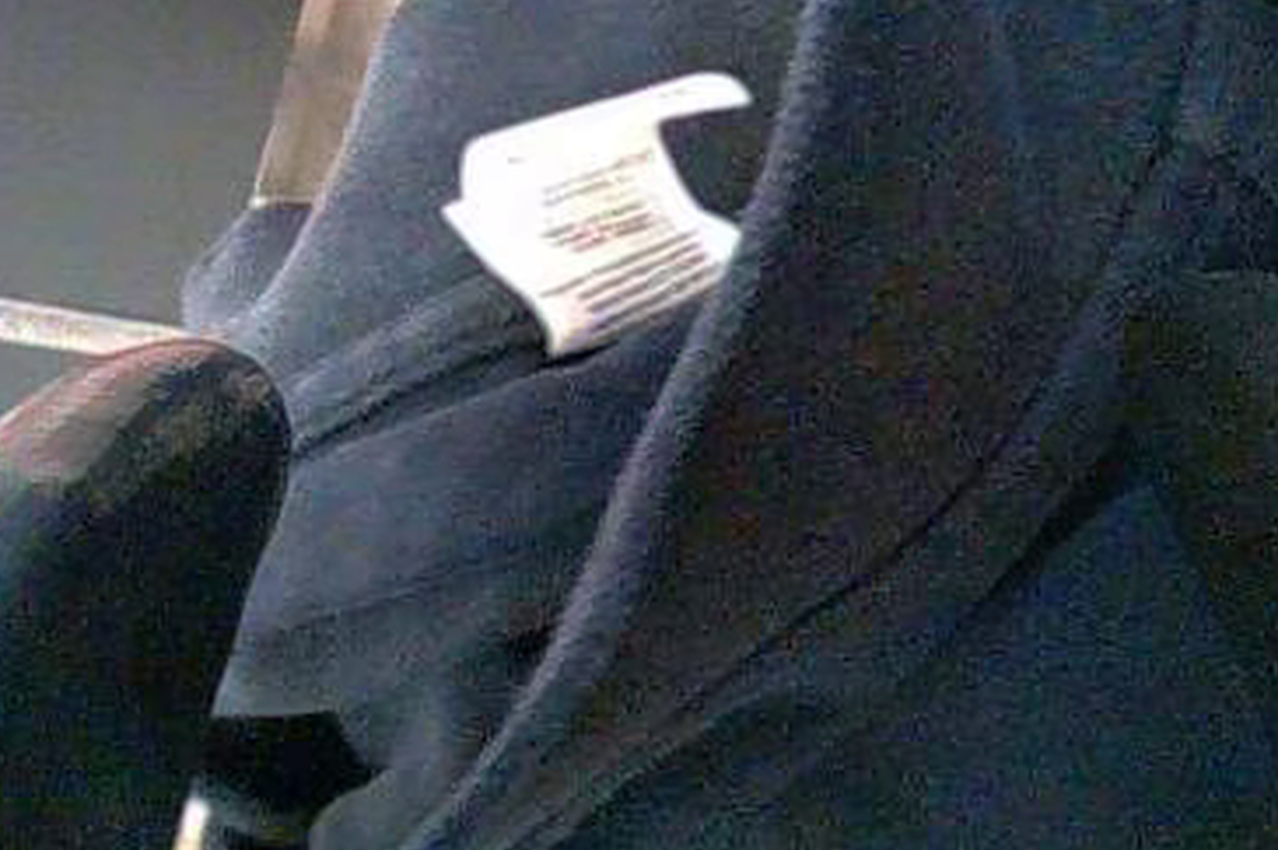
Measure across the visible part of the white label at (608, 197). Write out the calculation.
Actual span: about 2.6 cm
Opposite edges: (582, 106), (645, 321)
Apparent span = sqrt((645 - 582)^2 + (321 - 106)^2) = 224 px
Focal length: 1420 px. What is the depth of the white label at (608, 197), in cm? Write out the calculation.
Distance = focal length * actual span / apparent span = 1420 * 2.6 / 224 = 16.5 cm
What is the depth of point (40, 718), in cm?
6.6
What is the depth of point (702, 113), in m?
0.16
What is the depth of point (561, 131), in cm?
16.2
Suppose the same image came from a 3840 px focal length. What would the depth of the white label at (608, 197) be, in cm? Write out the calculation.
Distance = focal length * actual span / apparent span = 3840 * 2.6 / 224 = 44.6 cm
